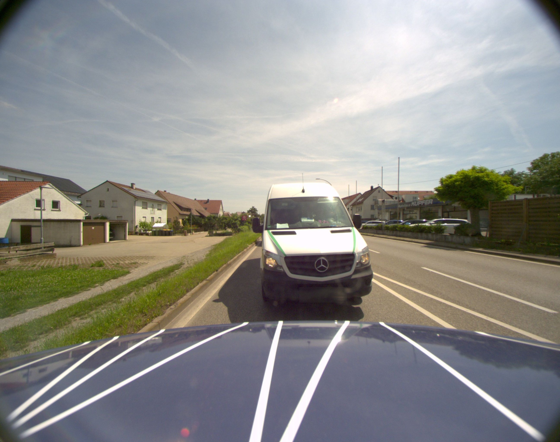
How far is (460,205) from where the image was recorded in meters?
11.6

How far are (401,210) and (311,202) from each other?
37174 millimetres

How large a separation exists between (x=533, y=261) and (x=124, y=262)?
17788 mm

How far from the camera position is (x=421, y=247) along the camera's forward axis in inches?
455

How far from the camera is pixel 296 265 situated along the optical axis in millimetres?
2953

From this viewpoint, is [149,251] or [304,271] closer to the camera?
[304,271]

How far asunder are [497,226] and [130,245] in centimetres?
2719

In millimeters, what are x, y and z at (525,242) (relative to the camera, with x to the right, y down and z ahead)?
(9849, 789, 7927)

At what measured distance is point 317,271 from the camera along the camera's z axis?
287 cm

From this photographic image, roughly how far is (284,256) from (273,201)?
68.3 inches

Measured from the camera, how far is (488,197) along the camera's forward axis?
1016cm

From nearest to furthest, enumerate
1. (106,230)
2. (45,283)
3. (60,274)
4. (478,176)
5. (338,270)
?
1. (338,270)
2. (45,283)
3. (60,274)
4. (478,176)
5. (106,230)

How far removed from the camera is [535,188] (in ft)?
108

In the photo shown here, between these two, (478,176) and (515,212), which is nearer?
(515,212)

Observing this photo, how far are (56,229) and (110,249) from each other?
681 centimetres

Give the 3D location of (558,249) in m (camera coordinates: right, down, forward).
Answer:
(9.83, 0.94, 6.98)

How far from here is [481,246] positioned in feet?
30.6

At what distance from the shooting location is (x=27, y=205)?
62.9 feet

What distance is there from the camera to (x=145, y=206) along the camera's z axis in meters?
37.0

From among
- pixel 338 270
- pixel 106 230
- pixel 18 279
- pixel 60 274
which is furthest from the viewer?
pixel 106 230

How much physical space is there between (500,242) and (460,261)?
11.0 ft

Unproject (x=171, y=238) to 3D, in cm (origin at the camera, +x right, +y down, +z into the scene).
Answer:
(-1635, 230, 2943)
